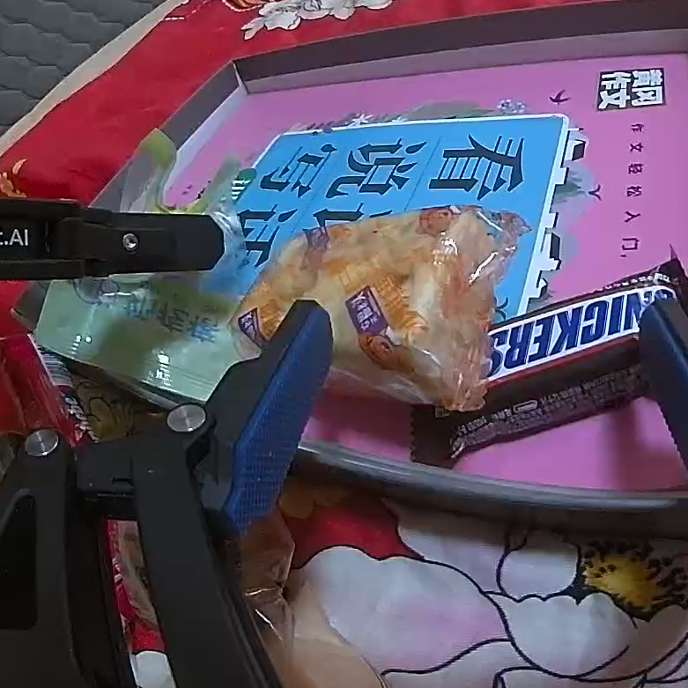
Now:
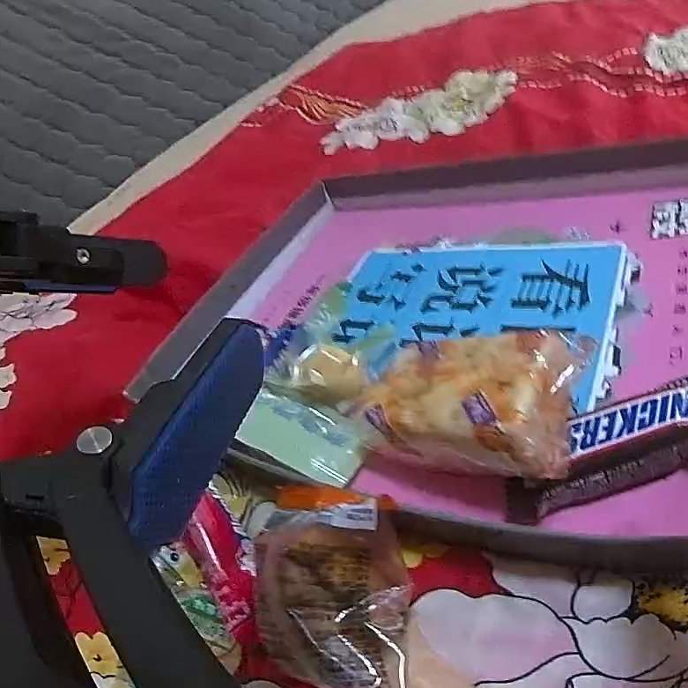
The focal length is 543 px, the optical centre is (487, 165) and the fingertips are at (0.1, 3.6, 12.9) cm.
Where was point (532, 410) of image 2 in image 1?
[435, 312]
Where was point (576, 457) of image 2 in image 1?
[496, 379]
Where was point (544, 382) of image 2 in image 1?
[455, 275]
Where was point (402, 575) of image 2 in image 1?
[283, 532]
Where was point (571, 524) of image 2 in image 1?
[494, 468]
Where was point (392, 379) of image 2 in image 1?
[274, 275]
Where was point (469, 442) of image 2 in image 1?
[355, 357]
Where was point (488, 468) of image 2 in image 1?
[385, 391]
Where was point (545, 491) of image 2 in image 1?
[460, 424]
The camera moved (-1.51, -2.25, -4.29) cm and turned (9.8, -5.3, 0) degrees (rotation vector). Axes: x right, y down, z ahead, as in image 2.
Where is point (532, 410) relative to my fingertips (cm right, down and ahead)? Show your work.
In image 1: (435, 312)
Lens distortion: too large to triangulate
Estimated depth: about 15.5 cm
Right of the camera: about 1.4 cm
Down from the camera: about 7.5 cm
Offset = (right, down, depth) - fingertips = (1.4, 7.5, 15.5) - (0.1, 3.6, 12.9) = (1.3, 3.9, 2.6) cm
Is that point where the fingertips would close? no
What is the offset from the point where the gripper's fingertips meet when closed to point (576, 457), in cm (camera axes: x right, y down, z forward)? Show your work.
In image 1: (496, 379)
Lens distortion: too large to triangulate
Estimated depth: about 16.0 cm
Right of the camera: about 2.9 cm
Down from the camera: about 9.7 cm
Offset = (right, down, depth) - fingertips = (2.9, 9.7, 16.0) - (0.1, 3.6, 12.9) = (2.8, 6.1, 3.1) cm
Is that point where the fingertips would close? no
